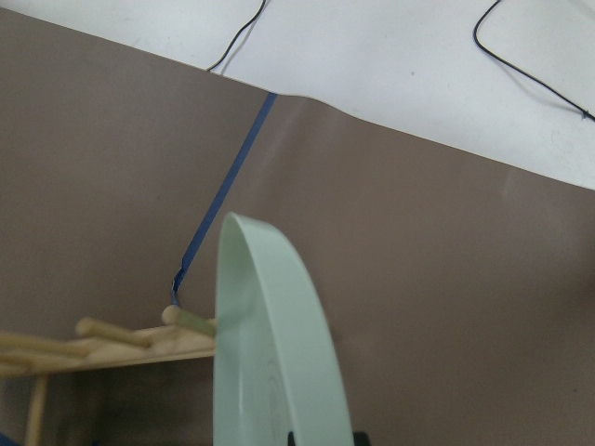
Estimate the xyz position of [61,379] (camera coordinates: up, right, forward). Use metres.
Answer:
(-0.138, -0.211, 0.385)

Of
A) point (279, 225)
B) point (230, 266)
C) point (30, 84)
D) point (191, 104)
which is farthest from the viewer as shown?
point (30, 84)

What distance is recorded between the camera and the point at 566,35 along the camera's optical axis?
535 millimetres

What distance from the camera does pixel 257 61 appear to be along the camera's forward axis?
0.585 metres

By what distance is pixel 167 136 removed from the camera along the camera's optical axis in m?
0.453

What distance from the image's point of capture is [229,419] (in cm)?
27.3

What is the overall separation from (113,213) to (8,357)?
0.158 meters

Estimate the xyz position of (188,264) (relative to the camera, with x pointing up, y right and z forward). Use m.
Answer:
(-0.036, -0.103, 0.405)

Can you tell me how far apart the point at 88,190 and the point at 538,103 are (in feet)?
1.699

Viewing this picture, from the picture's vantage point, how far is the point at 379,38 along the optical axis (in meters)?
0.571

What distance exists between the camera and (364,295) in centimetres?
37.4

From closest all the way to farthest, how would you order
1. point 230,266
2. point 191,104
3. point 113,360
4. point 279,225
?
point 230,266
point 113,360
point 279,225
point 191,104

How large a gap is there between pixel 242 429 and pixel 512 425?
0.685 feet

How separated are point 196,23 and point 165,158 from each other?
0.915 ft

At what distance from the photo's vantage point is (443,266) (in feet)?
1.221

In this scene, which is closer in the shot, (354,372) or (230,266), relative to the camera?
(230,266)

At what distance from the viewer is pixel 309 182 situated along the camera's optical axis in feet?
1.357

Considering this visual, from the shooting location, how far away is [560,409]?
12.86 inches

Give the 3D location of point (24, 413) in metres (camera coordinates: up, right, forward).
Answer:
(-0.166, -0.242, 0.380)

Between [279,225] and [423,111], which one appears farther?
[423,111]

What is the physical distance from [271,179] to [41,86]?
0.304 meters

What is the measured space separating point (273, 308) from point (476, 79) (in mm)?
502

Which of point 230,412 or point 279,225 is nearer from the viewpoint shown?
point 230,412
